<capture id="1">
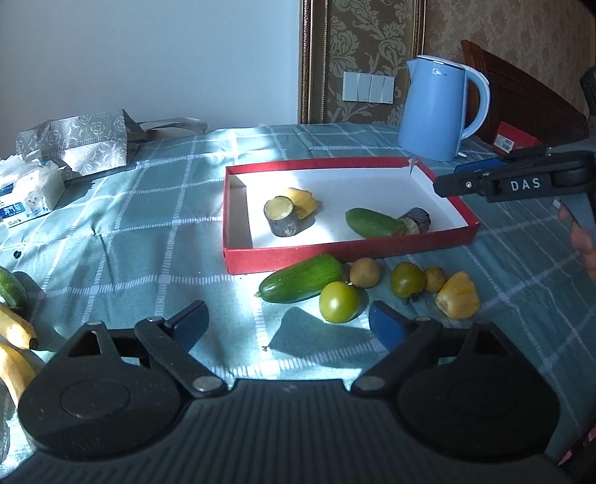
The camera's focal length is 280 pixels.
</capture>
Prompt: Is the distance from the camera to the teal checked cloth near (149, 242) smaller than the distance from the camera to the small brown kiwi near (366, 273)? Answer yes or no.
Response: No

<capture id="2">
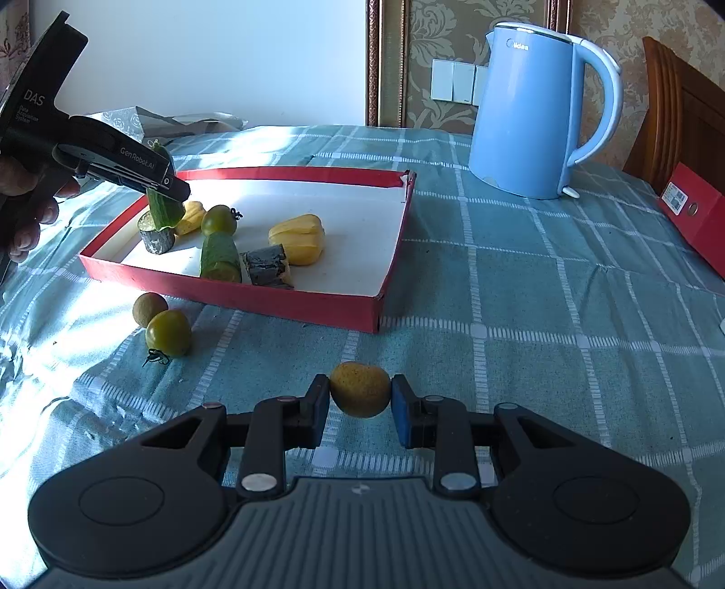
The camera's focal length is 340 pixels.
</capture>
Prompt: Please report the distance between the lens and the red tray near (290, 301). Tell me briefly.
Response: Approximately 22.5 cm.

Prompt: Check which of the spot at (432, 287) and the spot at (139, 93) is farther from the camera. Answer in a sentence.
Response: The spot at (139, 93) is further.

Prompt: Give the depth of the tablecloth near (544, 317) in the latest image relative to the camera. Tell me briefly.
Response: Depth: 24.2 cm.

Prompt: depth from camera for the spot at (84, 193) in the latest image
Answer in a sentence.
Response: It's roughly 46.7 cm from the lens.

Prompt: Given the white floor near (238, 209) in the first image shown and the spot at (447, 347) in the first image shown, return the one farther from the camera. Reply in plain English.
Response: Farther: the white floor near (238, 209) in the first image shown

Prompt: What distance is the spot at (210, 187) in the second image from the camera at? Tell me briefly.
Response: Looks like 38.7 cm.

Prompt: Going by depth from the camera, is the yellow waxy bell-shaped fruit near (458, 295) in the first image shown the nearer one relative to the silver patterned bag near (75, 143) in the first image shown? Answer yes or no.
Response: Yes

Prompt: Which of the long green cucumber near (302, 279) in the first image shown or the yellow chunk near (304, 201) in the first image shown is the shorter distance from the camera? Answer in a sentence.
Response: The nearer one is the long green cucumber.

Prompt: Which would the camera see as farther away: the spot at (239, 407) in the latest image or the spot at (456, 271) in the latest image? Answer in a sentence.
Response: The spot at (456, 271) in the latest image is further.

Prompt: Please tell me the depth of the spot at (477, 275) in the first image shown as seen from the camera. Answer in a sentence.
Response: It's roughly 27.3 cm from the lens.

